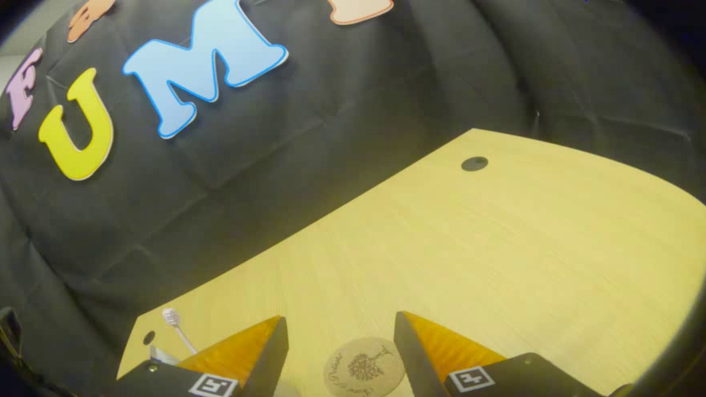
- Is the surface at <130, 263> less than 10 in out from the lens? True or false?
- False.
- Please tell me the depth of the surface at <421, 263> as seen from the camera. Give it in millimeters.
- 336 mm.
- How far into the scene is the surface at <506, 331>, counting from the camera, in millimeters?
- 195 mm.
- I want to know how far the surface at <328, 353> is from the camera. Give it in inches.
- 10.3 in.
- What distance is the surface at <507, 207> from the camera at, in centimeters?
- 34.5 cm.
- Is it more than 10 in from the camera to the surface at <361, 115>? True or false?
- True.
